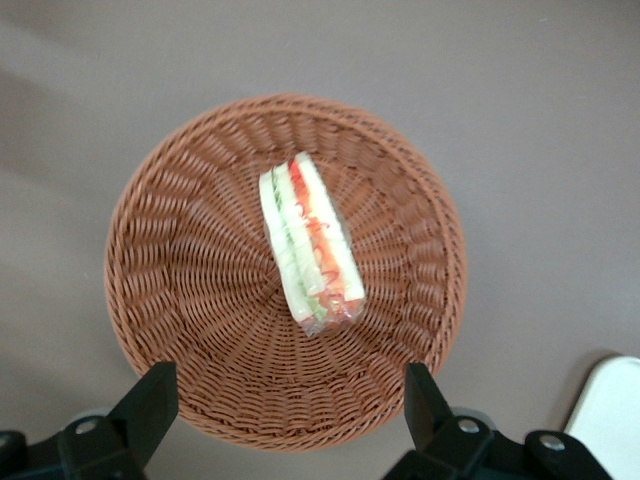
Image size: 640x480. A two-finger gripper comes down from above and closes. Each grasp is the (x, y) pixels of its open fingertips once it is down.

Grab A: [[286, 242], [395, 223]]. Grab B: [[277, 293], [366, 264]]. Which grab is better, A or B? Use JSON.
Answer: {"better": "B", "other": "finger_hits_object"}

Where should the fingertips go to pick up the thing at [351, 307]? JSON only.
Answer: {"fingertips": [[258, 253], [353, 218]]}

